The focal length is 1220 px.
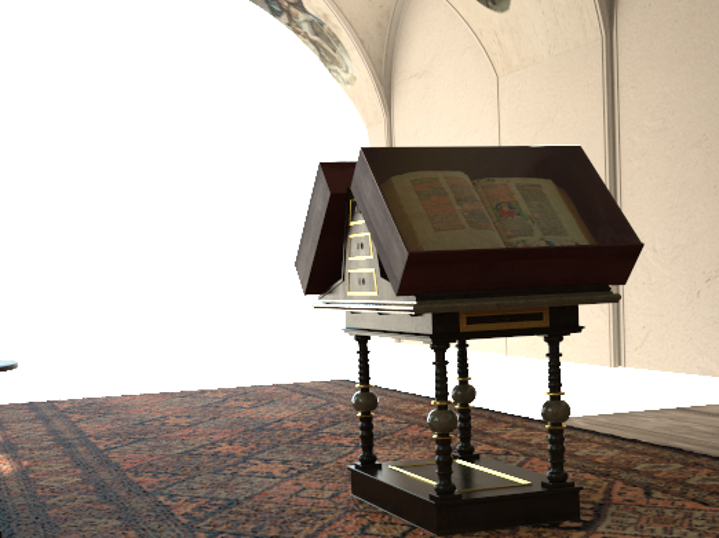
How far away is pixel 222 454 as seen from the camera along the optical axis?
30.0 feet

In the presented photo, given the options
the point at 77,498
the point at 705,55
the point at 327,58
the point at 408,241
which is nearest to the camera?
the point at 408,241

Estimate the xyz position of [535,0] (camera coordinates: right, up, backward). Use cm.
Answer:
(236, 359, -1683)

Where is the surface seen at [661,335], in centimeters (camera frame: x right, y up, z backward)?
(367, -80, -1480)

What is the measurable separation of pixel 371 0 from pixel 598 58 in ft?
23.4

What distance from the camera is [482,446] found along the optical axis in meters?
8.97

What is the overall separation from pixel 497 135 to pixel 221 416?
8428 millimetres

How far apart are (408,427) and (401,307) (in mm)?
4565

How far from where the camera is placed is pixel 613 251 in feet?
19.7

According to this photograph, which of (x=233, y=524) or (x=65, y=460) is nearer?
(x=233, y=524)

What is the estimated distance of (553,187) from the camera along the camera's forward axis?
625 cm

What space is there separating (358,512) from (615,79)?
10.3 metres

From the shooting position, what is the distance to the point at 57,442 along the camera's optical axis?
10.3 meters

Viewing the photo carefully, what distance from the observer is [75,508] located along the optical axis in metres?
7.17

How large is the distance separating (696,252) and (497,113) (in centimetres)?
533

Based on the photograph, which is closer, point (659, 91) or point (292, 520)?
point (292, 520)

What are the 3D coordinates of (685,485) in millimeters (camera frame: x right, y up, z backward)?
(1908, -1264, -7065)

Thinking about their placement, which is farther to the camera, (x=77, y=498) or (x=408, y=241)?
(x=77, y=498)

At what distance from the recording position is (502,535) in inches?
233

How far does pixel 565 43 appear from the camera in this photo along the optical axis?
16.6 meters

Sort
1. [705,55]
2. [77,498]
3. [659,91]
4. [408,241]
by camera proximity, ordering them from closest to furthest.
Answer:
[408,241]
[77,498]
[705,55]
[659,91]

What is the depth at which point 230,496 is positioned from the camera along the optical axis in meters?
7.35

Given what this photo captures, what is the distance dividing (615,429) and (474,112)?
34.8 ft
